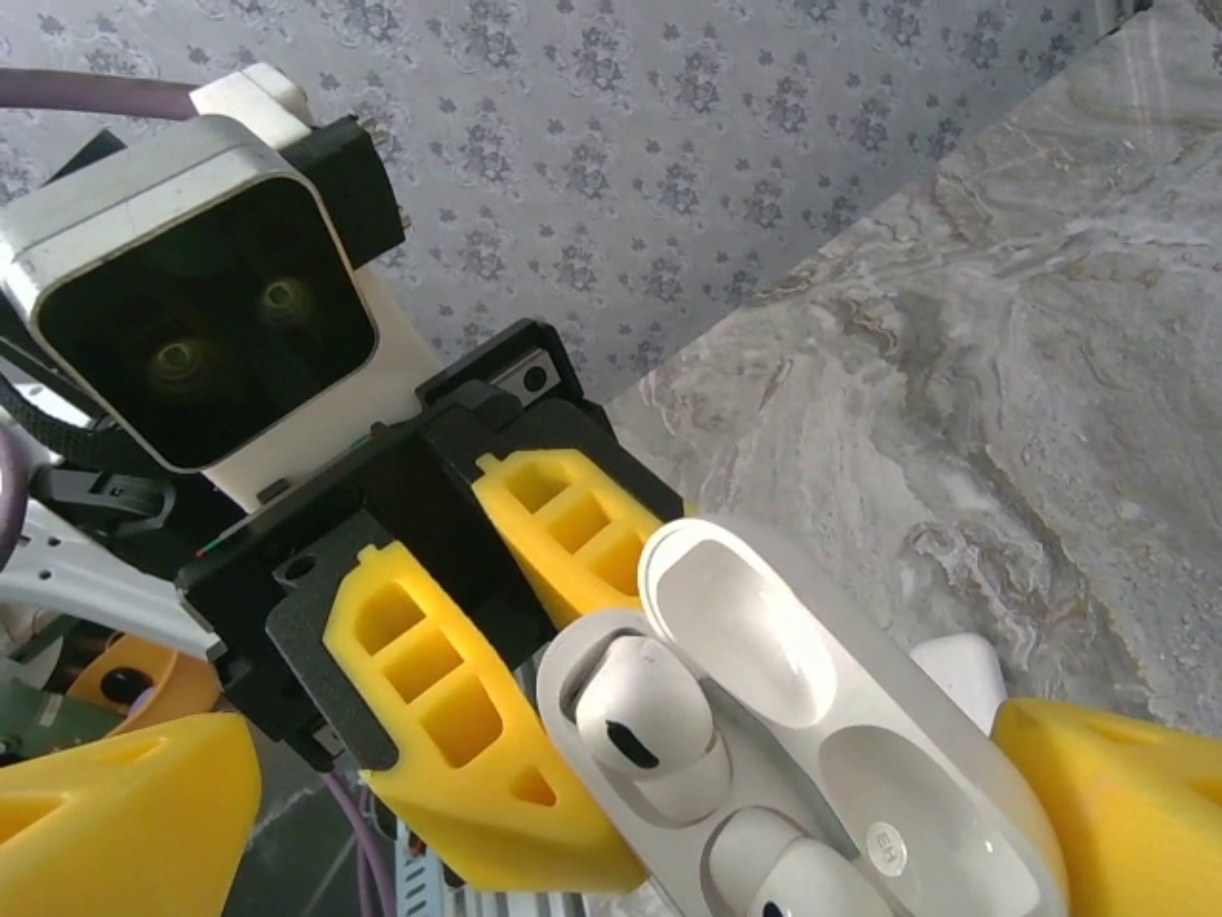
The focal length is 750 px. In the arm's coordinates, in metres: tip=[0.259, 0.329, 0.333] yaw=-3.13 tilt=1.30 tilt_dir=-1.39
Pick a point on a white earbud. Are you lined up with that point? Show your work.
White earbud: at (646, 726)
Where the gripper would land if it went straight down: (621, 741)
Offset right in the picture: about 0.007 m
Offset up in the picture: about -0.003 m
Picture right, in the arm's axes = (cos(yaw), sin(yaw)) = (cos(-3.13), sin(-3.13)) = (-1.000, -0.012)
Picture up, in the arm's axes = (-sin(yaw), cos(yaw)) = (0.012, -1.000)
Move = offset right * picture right + offset up * picture up = 0.007 * (-1.000, -0.012) + (-0.003) * (0.012, -1.000) = (-0.007, 0.003) m
New position = tip + move = (0.259, 0.329) + (-0.007, 0.003) = (0.252, 0.332) m
Distance to move = sqrt((-0.007)^2 + 0.003^2) = 0.008 m
Lined up (within 0.02 m)? 0.008 < 0.02, so yes
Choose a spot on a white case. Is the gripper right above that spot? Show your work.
White case: at (837, 711)
Where the gripper would land if it went straight down: (621, 741)
Offset right in the picture: about 0.027 m
Offset up in the picture: about -0.004 m
Picture right, in the arm's axes = (cos(yaw), sin(yaw)) = (cos(-3.13), sin(-3.13)) = (-1.000, -0.012)
Picture up, in the arm's axes = (-sin(yaw), cos(yaw)) = (0.012, -1.000)
Move = offset right * picture right + offset up * picture up = 0.027 * (-1.000, -0.012) + (-0.004) * (0.012, -1.000) = (-0.027, 0.004) m
New position = tip + move = (0.259, 0.329) + (-0.027, 0.004) = (0.232, 0.333) m
Distance to move = sqrt((-0.027)^2 + 0.004^2) = 0.027 m
Lined up (within 0.02 m)? 0.027 >= 0.02, so no
